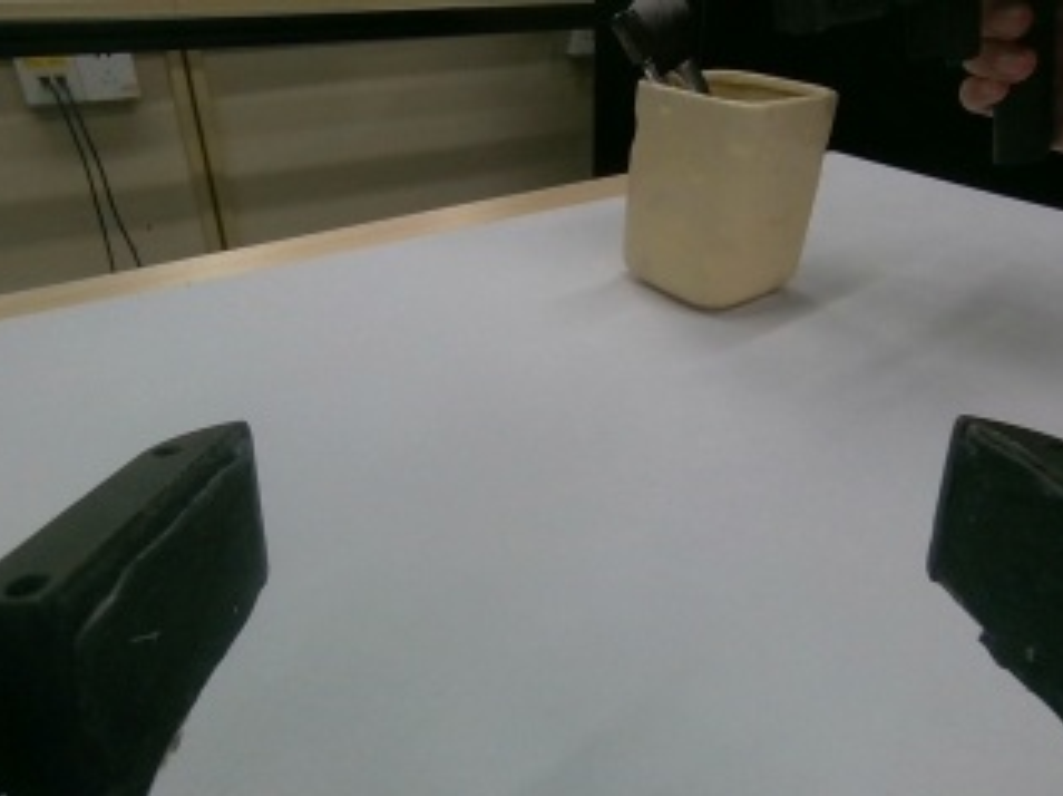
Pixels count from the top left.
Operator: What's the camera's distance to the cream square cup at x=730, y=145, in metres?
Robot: 0.341 metres.
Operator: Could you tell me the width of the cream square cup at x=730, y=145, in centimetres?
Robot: 9.7 centimetres.
